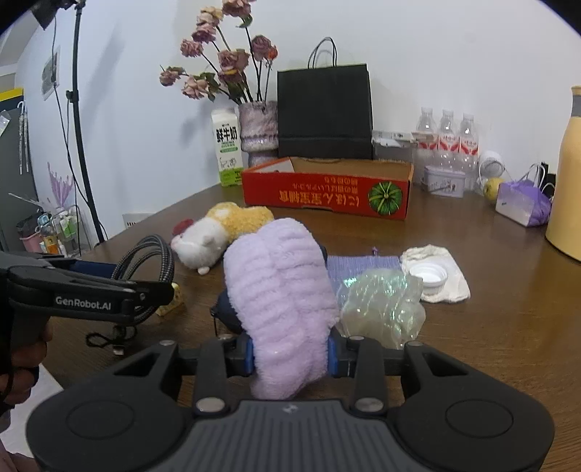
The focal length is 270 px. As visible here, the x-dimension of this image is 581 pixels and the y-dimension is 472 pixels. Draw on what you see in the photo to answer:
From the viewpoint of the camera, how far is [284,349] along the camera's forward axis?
0.103 metres

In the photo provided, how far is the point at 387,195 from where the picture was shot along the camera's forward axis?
415mm

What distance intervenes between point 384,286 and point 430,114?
664mm

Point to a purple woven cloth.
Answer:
(363, 265)

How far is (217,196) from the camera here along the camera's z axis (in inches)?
25.59

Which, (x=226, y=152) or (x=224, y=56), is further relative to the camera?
(x=226, y=152)

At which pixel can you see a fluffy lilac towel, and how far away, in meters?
(283,291), 0.116 meters

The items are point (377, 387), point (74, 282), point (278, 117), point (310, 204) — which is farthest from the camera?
point (278, 117)

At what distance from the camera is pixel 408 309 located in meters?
0.159

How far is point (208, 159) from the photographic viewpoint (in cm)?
92.0

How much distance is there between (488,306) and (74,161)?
6.520 ft

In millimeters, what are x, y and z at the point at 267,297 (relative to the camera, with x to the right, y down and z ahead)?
(-10, 15, 113)

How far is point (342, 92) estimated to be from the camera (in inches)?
22.41

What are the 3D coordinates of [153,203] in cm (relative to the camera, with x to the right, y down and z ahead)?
(-64.9, -27.1, 112.8)

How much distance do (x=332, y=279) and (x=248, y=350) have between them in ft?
0.603

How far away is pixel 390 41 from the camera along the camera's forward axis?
531 mm

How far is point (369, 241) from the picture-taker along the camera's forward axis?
1.202 feet

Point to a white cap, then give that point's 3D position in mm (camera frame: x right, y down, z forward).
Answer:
[429, 276], at (130, 14, 232)

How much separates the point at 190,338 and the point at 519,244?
0.490m

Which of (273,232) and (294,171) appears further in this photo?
(294,171)
